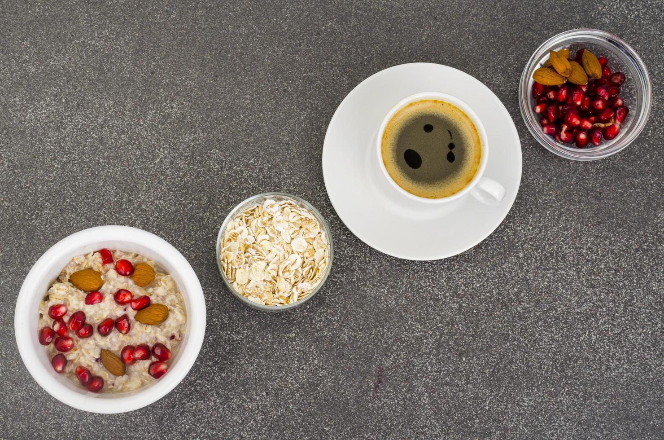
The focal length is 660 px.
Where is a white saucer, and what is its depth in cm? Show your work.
Location: (385, 200)
Opposite edges: (355, 88), (473, 246)
Span in pixels = √((473 - 355)² + (246 - 88)²) = 197 px
Actual span ≈ 14.7 cm
Depth = focal length · actual span / span in pixels = 660 · 14.7 / 197 = 49.2 cm
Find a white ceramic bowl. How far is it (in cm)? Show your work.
Location: (50, 275)
Opposite edges: (27, 368), (189, 264)
Span in pixels = √((189 - 27)² + (368 - 264)²) = 193 px
Actual span ≈ 12.9 cm
Depth = focal length · actual span / span in pixels = 660 · 12.9 / 193 = 44.1 cm
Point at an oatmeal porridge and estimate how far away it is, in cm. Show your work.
Location: (111, 321)
Opposite edges: (40, 340), (183, 302)
Span in pixels = √((183 - 40)² + (340 - 302)²) = 148 px
Actual span ≈ 10.1 cm
Depth = focal length · actual span / span in pixels = 660 · 10.1 / 148 = 45.0 cm
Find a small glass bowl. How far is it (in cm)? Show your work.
Location: (627, 90)
Opposite edges: (521, 112), (647, 74)
Span in pixels = √((647 - 521)² + (112 - 74)²) = 132 px
Actual span ≈ 10.6 cm
Depth = focal length · actual span / span in pixels = 660 · 10.6 / 132 = 53.0 cm
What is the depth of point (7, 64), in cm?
53.2
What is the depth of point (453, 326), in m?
0.530
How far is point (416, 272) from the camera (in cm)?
52.8
